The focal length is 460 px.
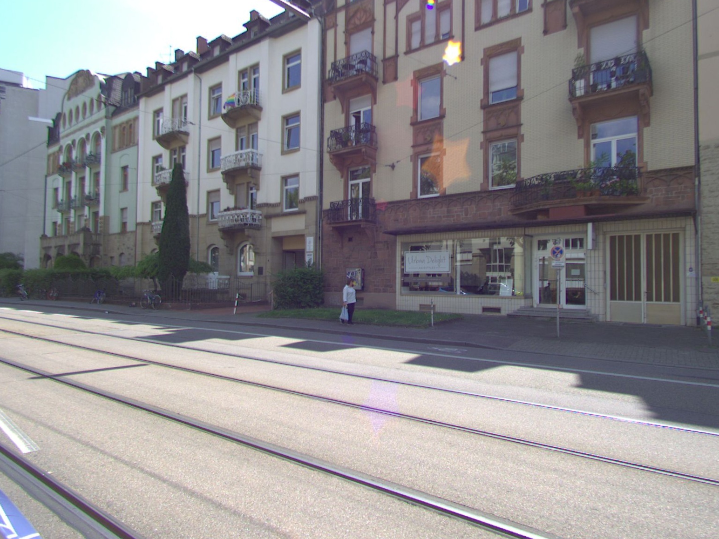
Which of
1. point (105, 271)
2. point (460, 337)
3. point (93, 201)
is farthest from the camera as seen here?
point (93, 201)

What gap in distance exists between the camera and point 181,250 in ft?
79.3

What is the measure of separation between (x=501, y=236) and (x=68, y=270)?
3091 cm

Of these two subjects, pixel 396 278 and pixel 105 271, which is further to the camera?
pixel 105 271

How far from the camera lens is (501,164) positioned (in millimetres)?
19276

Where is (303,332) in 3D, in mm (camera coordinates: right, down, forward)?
(-1831, 2018, 15307)

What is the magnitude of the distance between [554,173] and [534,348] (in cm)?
854

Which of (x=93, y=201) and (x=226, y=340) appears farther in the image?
(x=93, y=201)

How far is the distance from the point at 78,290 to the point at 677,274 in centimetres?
3449

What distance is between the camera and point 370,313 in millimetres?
18708

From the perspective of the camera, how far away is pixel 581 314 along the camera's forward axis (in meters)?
16.3

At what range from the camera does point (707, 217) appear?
48.2 feet

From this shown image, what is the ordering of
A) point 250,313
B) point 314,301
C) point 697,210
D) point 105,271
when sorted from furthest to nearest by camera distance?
point 105,271 > point 314,301 > point 250,313 > point 697,210

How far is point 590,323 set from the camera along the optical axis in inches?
624

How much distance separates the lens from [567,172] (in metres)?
17.2

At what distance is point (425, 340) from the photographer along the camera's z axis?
42.5 feet

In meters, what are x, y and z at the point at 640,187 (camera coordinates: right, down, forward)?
(9.63, -2.74, 15.87)

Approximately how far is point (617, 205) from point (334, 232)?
12574mm

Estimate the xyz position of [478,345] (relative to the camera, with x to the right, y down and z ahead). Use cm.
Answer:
(307, 190, 1204)

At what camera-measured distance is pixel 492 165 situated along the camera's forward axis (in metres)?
19.4

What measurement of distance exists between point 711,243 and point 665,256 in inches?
52.5

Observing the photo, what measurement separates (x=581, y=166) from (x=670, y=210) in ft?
11.3

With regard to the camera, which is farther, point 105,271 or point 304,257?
point 105,271
